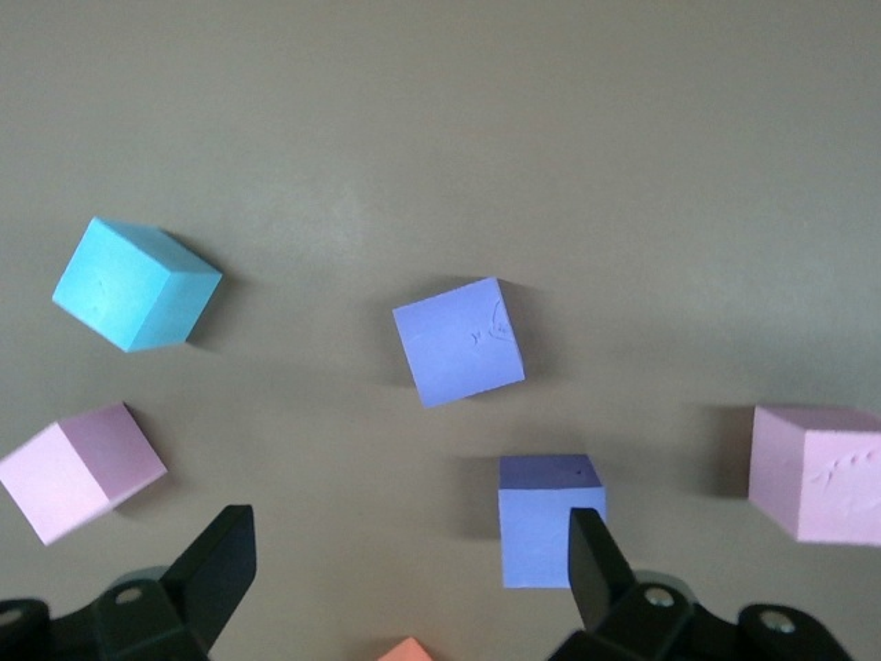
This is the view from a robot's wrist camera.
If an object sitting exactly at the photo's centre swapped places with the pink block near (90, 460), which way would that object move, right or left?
Left
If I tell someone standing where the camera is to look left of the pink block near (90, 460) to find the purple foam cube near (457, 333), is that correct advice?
No
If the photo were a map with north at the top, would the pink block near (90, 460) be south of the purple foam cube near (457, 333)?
Yes
